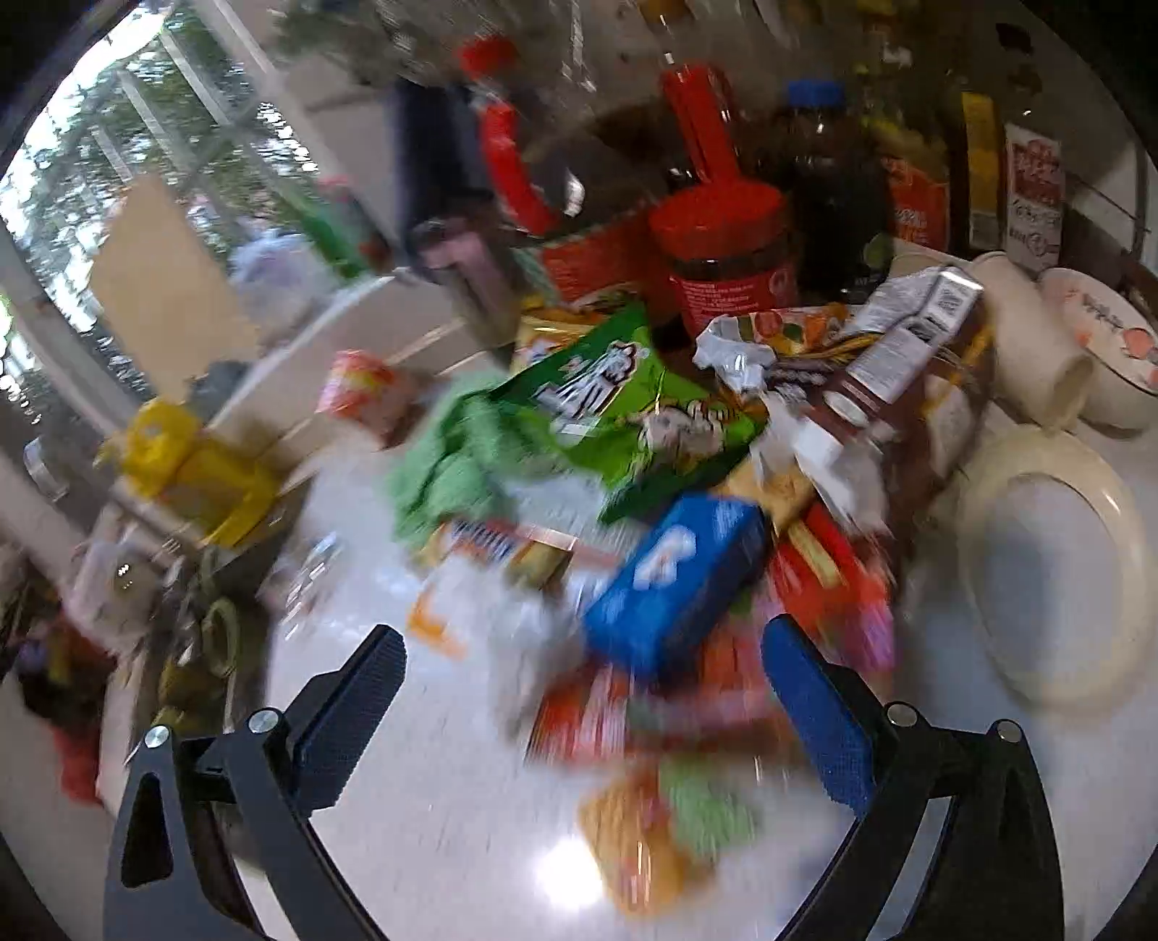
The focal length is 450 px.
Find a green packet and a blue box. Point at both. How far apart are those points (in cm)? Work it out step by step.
Green packet: at (601, 399), depth ≈ 22.5 cm
Blue box: at (677, 586), depth ≈ 15.8 cm
Difference in the image plane ≈ 8.7 cm
Depth difference = 22.5 − 15.8 = 6.7 cm
Total distance = √(difference in the image plane² + depth difference²) = √(8.7² + 6.7²) = 11.0 cm
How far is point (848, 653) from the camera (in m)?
0.131
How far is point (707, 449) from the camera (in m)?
0.204
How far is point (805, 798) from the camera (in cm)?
13.2
